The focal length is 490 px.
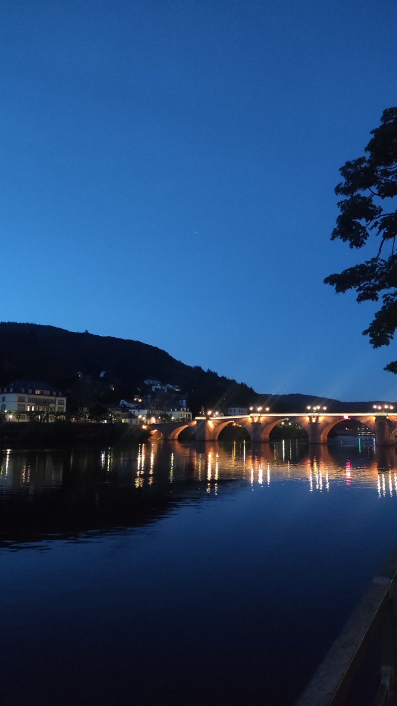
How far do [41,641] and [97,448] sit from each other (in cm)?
5470

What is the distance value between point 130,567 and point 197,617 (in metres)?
3.22

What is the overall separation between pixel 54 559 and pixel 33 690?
19.5 ft

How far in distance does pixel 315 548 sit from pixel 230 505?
24.4ft

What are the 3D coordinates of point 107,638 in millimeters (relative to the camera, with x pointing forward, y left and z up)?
(7906, 1463, -4582)

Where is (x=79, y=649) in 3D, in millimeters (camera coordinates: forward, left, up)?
(7543, 1819, -4543)

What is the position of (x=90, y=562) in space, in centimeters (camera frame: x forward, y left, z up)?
(1192, 262, -506)

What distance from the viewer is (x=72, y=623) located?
27.8 feet

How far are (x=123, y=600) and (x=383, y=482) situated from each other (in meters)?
23.1

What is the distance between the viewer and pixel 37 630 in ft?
26.8

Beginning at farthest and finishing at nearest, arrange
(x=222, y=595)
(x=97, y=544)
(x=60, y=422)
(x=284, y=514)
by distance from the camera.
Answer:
(x=60, y=422) > (x=284, y=514) > (x=97, y=544) > (x=222, y=595)

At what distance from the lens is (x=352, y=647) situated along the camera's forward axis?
2.57 metres

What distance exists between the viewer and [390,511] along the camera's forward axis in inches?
744

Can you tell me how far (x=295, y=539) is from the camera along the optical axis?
1461 cm

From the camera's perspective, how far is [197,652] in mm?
7480

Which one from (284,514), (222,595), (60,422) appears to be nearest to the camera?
(222,595)

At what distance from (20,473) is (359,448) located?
53.6 m

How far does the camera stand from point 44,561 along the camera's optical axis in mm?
11922

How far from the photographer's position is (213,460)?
1804 inches

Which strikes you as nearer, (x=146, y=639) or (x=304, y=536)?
(x=146, y=639)

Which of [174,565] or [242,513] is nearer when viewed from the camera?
[174,565]

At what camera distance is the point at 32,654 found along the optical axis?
7383 millimetres

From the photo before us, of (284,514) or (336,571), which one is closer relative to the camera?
(336,571)
